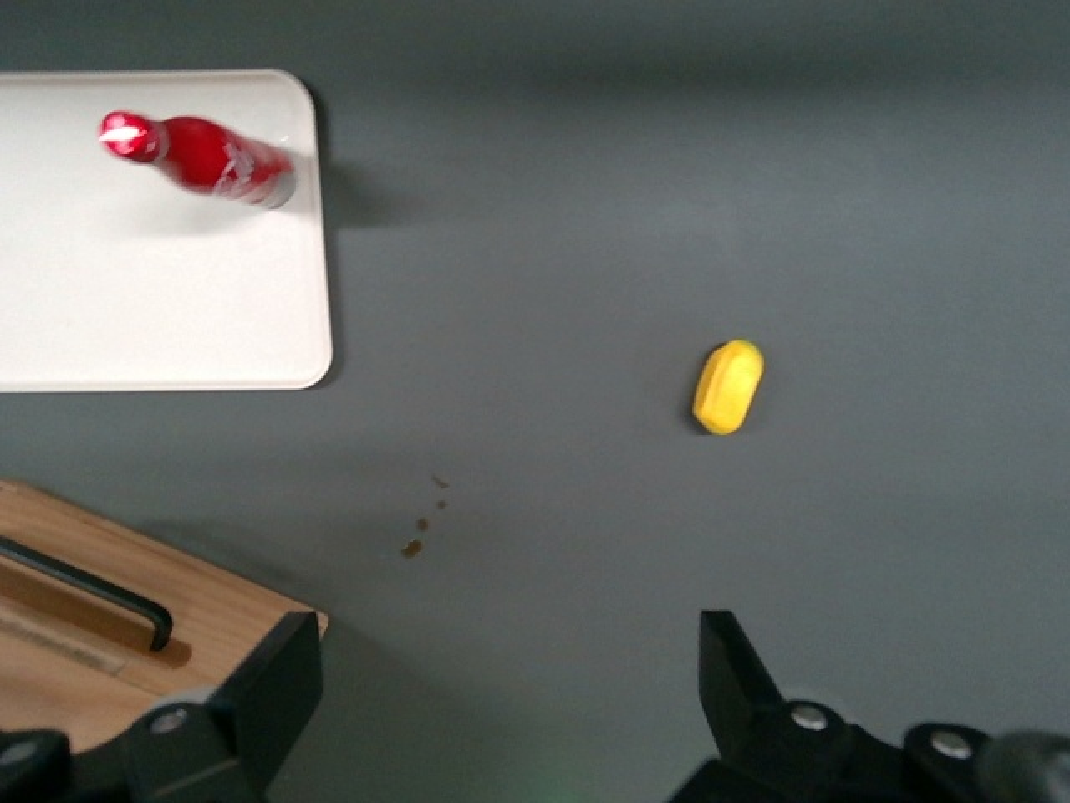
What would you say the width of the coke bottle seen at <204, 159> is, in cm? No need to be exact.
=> Probably around 5 cm.
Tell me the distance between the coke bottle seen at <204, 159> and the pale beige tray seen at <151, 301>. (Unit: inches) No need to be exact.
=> 8 in or so.
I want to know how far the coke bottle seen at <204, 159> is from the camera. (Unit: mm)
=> Its depth is about 425 mm.
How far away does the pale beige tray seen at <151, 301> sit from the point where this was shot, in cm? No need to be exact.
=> Around 57 cm.
